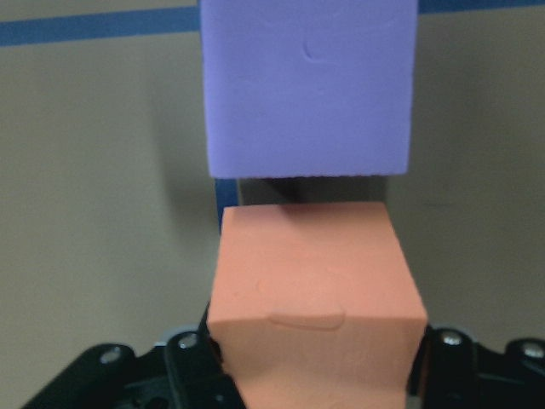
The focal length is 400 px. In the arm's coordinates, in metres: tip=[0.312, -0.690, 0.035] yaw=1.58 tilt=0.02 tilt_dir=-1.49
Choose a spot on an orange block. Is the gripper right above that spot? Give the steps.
Orange block: at (315, 290)
Going straight down, the gripper lands at: (308, 299)
Offset right in the picture ≈ 0.001 m
Offset up in the picture ≈ 0.020 m
Picture right, in the arm's axes = (cos(yaw), sin(yaw)) = (cos(1.58), sin(1.58)) = (-0.009, 1.000)
Picture up, in the arm's axes = (-sin(yaw), cos(yaw)) = (-1.000, -0.009)
Move = offset right * picture right + offset up * picture up = 0.001 * (-0.009, 1.000) + 0.020 * (-1.000, -0.009) = (-0.020, 0.001) m
New position = tip + move = (0.312, -0.690) + (-0.020, 0.001) = (0.292, -0.689) m
Distance to move = sqrt((-0.020)^2 + 0.001^2) = 0.02002 m
Lined up (within 0.02 m)? 0.02002 >= 0.02, so no
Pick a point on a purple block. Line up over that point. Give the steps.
Purple block: at (312, 84)
Going straight down, the gripper lands at: (308, 299)
Offset right in the picture ≈ 0.001 m
Offset up in the picture ≈ 0.080 m
Picture right, in the arm's axes = (cos(yaw), sin(yaw)) = (cos(1.58), sin(1.58)) = (-0.009, 1.000)
Picture up, in the arm's axes = (-sin(yaw), cos(yaw)) = (-1.000, -0.009)
Move = offset right * picture right + offset up * picture up = 0.001 * (-0.009, 1.000) + 0.080 * (-1.000, -0.009) = (-0.080, 0.000) m
New position = tip + move = (0.312, -0.690) + (-0.080, 0.000) = (0.232, -0.690) m
Distance to move = sqrt((-0.080)^2 + 0.000^2) = 0.080 m
Lined up before moving (within 0.02 m)? 0.080 >= 0.02, so no
